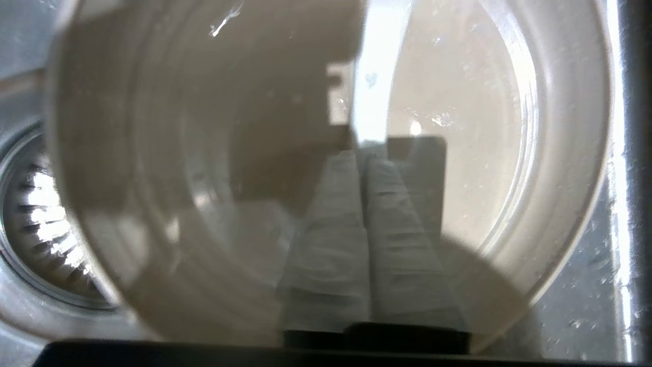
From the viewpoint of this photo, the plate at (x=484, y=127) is 15.2 cm away.
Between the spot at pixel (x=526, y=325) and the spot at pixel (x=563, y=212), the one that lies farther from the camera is the spot at pixel (x=526, y=325).
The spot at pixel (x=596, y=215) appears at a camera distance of 17.7 cm.
